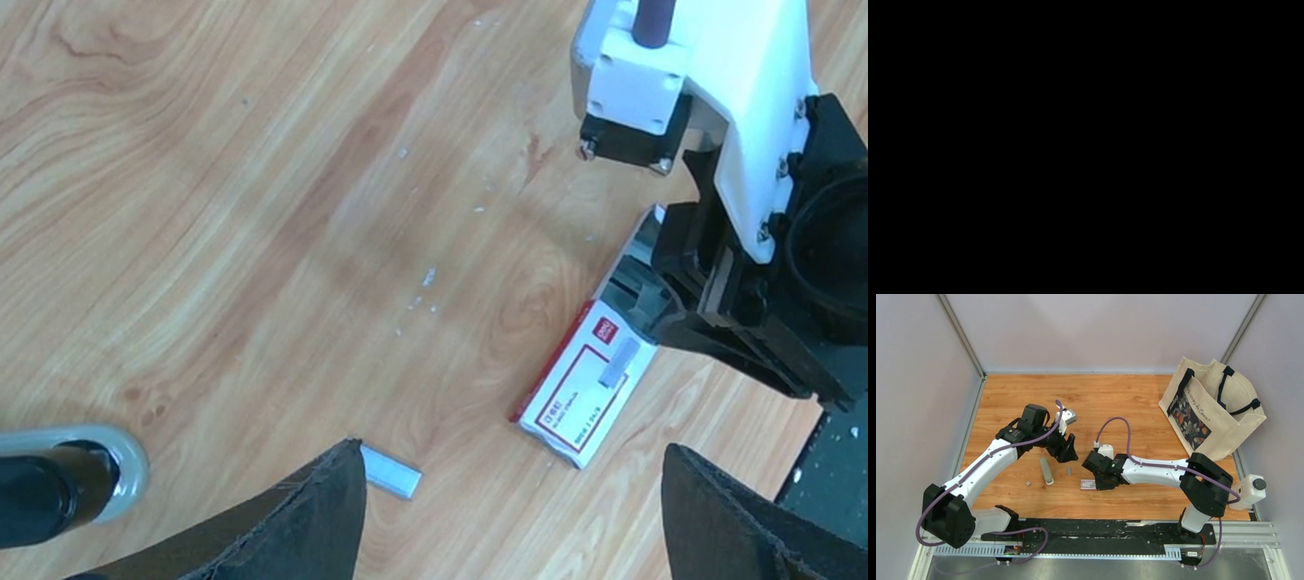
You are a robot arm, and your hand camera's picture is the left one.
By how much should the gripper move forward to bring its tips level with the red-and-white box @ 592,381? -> Moving straight along its axis, the tool tip reaches the level of the red-and-white box @ 592,381 after 111 mm.
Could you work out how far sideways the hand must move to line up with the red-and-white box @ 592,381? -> Measured left/right from the fingertips, the red-and-white box @ 592,381 sits 35 mm right.
